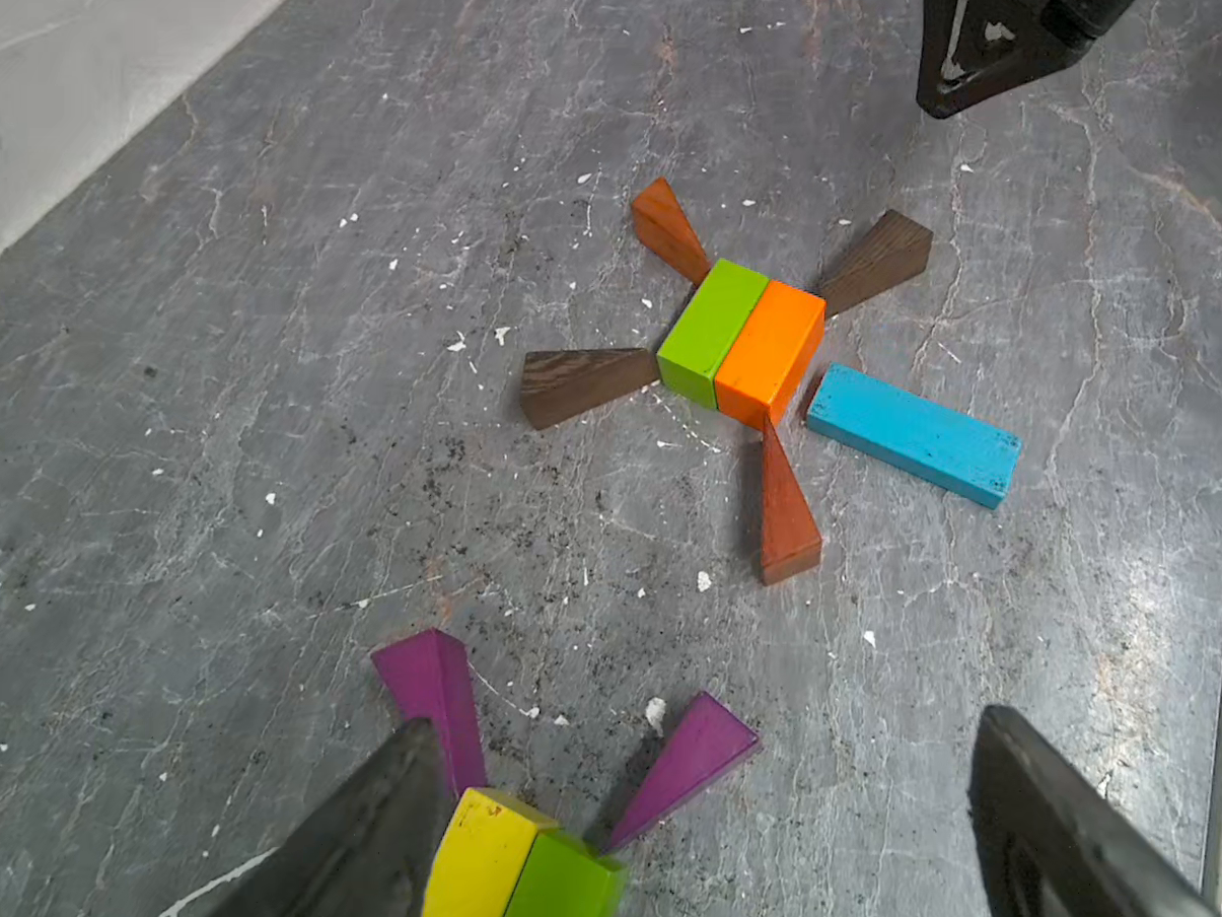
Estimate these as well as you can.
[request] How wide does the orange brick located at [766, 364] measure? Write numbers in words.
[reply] Thirty-four millimetres.
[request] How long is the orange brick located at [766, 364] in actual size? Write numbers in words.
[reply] Sixty-five millimetres.
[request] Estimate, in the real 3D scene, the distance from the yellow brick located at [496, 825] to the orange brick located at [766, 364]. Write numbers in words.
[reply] One hundred ninety-four millimetres.
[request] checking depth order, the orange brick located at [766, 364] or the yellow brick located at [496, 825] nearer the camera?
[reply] The yellow brick.
